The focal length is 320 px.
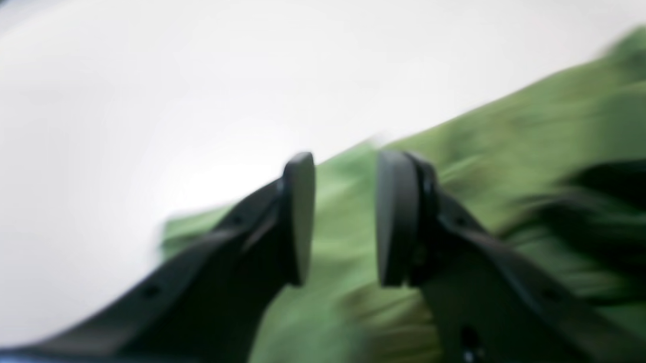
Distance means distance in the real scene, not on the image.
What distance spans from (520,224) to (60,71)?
498 millimetres

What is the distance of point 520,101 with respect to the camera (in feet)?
0.82

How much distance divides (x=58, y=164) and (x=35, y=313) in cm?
13.8

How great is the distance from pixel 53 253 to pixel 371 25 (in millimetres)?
347

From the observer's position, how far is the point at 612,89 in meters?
0.23

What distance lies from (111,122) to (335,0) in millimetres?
263

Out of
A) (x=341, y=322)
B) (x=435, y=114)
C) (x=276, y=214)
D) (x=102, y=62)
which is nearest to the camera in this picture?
(x=276, y=214)

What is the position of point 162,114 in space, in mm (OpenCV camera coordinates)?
(-152, -64, 323)

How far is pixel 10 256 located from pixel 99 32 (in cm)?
27.9

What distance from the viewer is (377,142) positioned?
25.6 cm

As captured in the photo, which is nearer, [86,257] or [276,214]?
[276,214]

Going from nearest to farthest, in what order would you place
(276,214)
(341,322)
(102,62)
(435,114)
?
(276,214) < (341,322) < (435,114) < (102,62)

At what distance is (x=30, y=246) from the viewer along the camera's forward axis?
0.925ft

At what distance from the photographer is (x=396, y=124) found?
262 mm

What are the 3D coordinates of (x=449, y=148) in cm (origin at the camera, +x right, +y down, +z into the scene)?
(9.9, -2.5, 24.3)

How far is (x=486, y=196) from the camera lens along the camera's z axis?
0.713ft

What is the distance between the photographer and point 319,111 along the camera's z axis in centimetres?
28.5

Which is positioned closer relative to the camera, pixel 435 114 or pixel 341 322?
pixel 341 322

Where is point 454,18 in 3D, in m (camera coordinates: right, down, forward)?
(0.131, -0.162, 0.312)

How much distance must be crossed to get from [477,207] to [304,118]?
0.521 ft

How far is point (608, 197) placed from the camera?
18.5 cm

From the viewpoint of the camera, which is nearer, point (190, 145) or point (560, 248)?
point (560, 248)

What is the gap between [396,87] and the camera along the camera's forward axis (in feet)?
0.92
